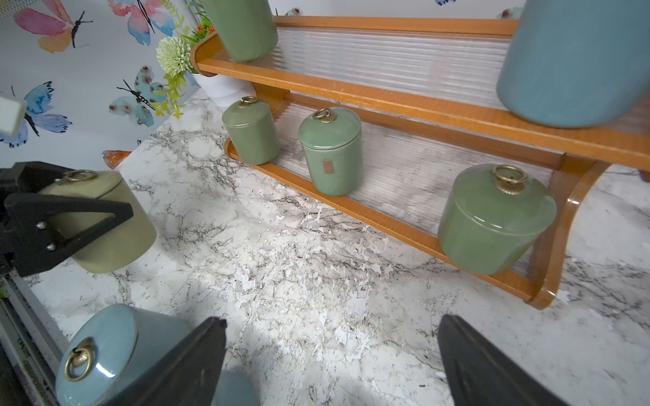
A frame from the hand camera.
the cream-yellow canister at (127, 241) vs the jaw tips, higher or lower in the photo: higher
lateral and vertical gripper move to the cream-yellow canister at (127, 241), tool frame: 0.232 meters to the left; 0.064 meters down
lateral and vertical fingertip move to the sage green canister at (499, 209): 0.135 meters to the right; 0.000 meters up
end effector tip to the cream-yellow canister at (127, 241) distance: 0.282 meters
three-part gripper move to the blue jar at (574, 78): 0.130 meters to the right; 0.089 meters up; 0.079 meters forward
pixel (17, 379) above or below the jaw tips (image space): below
